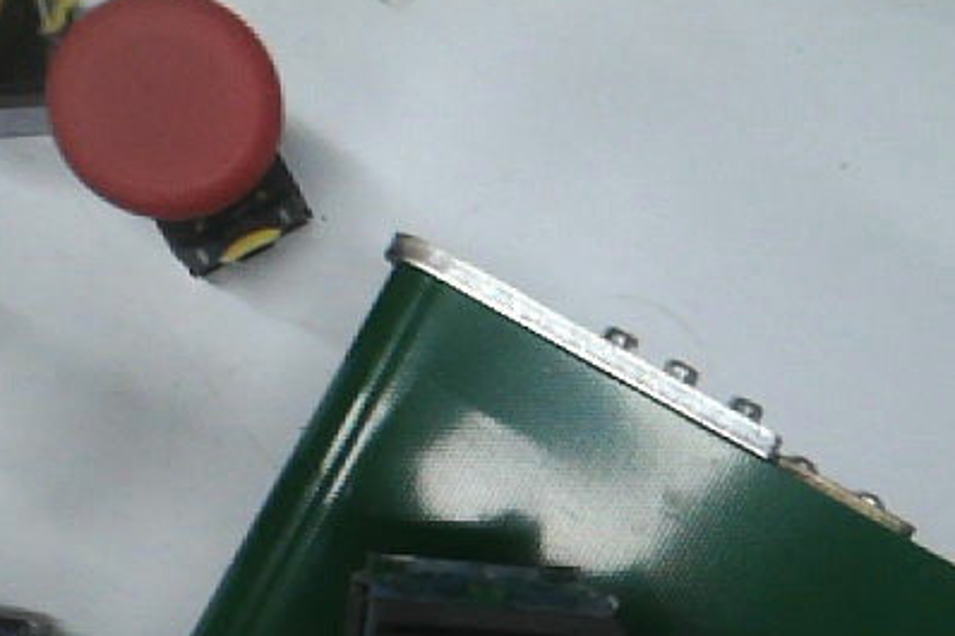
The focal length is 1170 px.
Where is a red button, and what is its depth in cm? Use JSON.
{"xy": [161, 82], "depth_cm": 19.7}
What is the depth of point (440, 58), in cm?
27.7
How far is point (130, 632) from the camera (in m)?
0.271
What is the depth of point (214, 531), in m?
0.273
